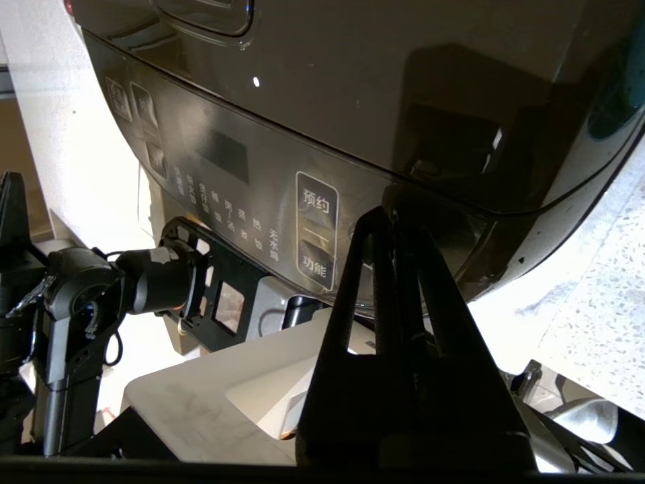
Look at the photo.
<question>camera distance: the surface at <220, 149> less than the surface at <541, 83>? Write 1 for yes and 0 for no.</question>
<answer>0</answer>
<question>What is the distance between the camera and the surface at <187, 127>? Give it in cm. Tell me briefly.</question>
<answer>Close to 17.8 cm.</answer>
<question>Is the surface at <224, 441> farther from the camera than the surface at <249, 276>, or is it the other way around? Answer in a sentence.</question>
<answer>The more distant is the surface at <249, 276>.</answer>
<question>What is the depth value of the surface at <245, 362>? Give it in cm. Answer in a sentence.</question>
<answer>The depth is 34.6 cm.</answer>
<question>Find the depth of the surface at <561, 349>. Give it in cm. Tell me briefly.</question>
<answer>About 31.1 cm.</answer>
